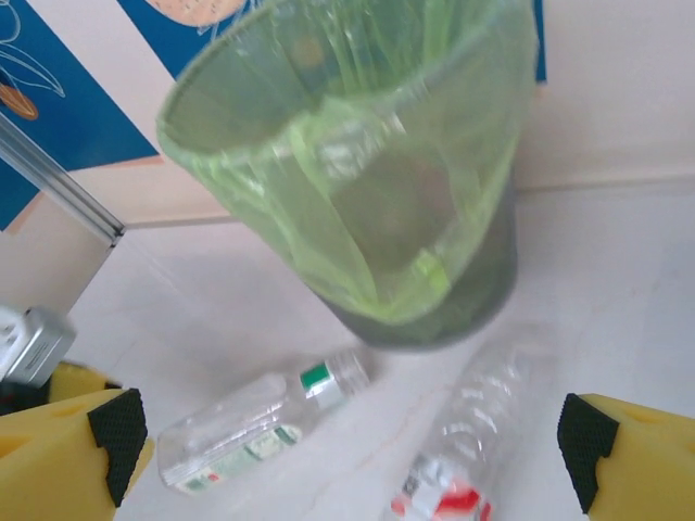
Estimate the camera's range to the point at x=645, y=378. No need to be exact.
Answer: ~336mm
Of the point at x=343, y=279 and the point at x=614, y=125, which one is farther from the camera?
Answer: The point at x=614, y=125
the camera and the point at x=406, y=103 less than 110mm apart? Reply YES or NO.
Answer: NO
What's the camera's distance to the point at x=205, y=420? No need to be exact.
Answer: ~399mm
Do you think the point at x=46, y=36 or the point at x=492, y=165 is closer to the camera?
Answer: The point at x=492, y=165
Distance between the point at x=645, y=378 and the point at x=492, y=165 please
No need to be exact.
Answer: ~224mm
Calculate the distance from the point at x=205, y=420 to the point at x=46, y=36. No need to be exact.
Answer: ~511mm
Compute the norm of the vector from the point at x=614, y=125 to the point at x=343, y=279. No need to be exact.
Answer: ~346mm
